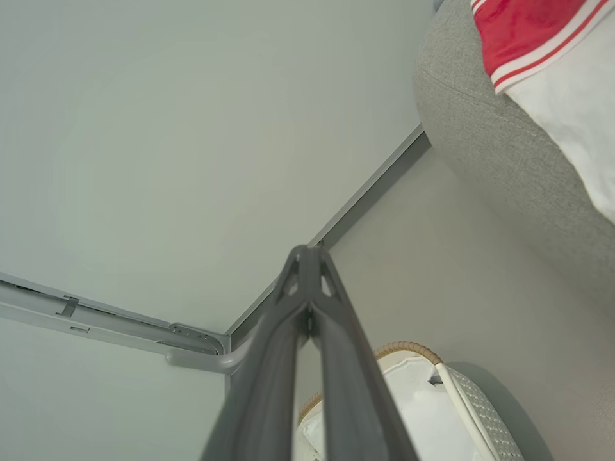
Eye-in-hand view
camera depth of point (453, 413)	399 mm
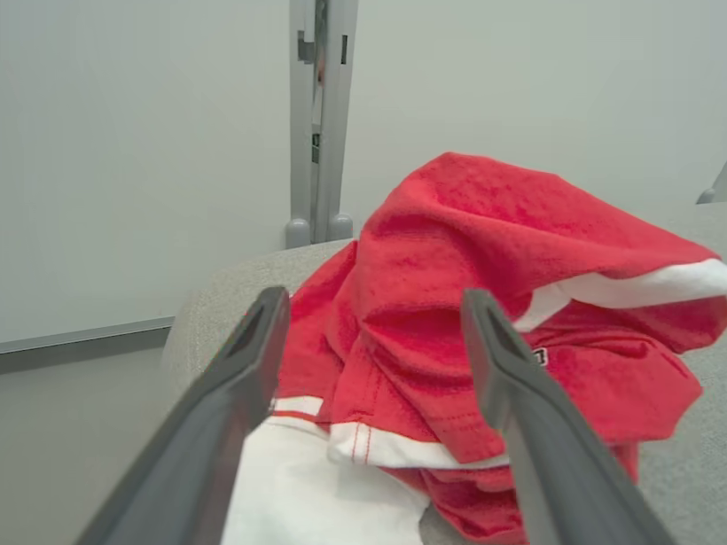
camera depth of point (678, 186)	988 mm
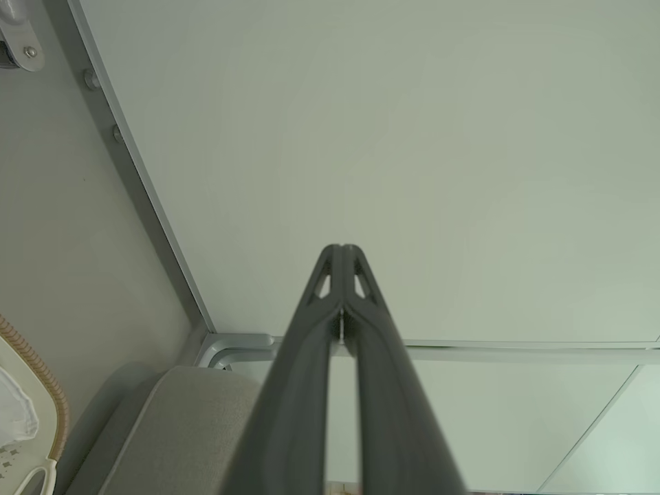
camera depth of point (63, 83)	545 mm
